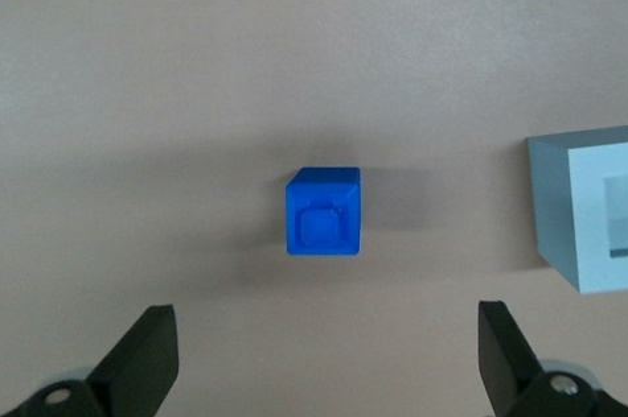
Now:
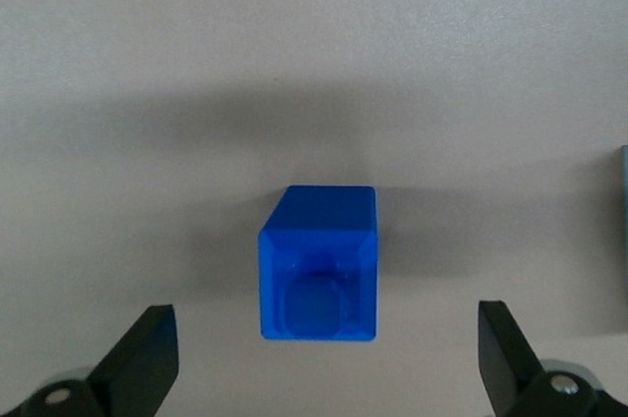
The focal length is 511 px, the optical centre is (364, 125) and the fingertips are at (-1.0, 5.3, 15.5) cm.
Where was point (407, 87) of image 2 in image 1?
[381, 100]
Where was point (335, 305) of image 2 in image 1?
[332, 225]
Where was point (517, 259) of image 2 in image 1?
[459, 216]
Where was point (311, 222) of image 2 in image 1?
[317, 181]
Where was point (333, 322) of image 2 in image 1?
[332, 238]
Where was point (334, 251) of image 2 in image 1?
[332, 195]
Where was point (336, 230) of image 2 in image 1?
[333, 183]
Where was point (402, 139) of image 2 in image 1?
[378, 135]
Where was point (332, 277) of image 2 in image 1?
[331, 208]
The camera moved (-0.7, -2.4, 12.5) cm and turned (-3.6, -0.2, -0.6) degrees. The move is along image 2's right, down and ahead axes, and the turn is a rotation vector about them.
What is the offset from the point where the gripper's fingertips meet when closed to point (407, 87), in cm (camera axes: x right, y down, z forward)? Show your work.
Match in image 1: (381, 100)
Lens distortion: small
Corrected for the turn = (381, 100) rotated by (3.6, 0.2, 0.6) degrees = (383, 68)
Shift in x = 383 − 407 = -24 px
Pixels from centre = 383 − 364 = 19 px
Depth = (focal length × move right − pixels from centre × move ahead) ÷ shift = (511 × (-0.7) − 19 × 12.5) ÷ (-24) = (-357.7 − 237.5) ÷ (-24) = -595.2 ÷ (-24) = 24.8 cm
Right of the camera = (x − centre x) × depth ÷ focal length = (407 − 364) × 24.8 ÷ 511 = 2.1 cm
Down from the camera = (y − centre y) × depth ÷ focal length = (87 − 125) × 24.8 ÷ 511 = -1.8 cm
From the fingertips = (right, down, depth) − fingertips = (2.1, -1.8, 24.8) − (-1.0, 5.3, 15.5) = (3.1, -7.1, 9.3) cm
Between the fingers? no
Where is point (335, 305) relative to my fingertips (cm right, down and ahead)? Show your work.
Match in image 1: (332, 225)
Lens distortion: small
Corrected for the turn = (332, 225) rotated by (3.6, 0.2, 0.6) degrees = (333, 192)
Shift in y = 192 − 305 = -113 px
Pixels from centre = 192 − 125 = 67 px
Depth = (focal length × move down − pixels from centre × move ahead) ÷ shift = (511 × (-2.4) − 67 × 12.5) ÷ (-113) = (-1226.4 − 837.5) ÷ (-113) = -2063.9 ÷ (-113) = 18.3 cm
Right of the camera = (x − centre x) × depth ÷ focal length = (335 − 364) × 18.3 ÷ 511 = -1.0 cm
Down from the camera = (y − centre y) × depth ÷ focal length = (305 − 125) × 18.3 ÷ 511 = 6.4 cm
From the fingertips = (right, down, depth) − fingertips = (-1.0, 6.4, 18.3) − (-1.0, 5.3, 15.5) = (0.0, 1.1, 2.8) cm
Between the fingers? no
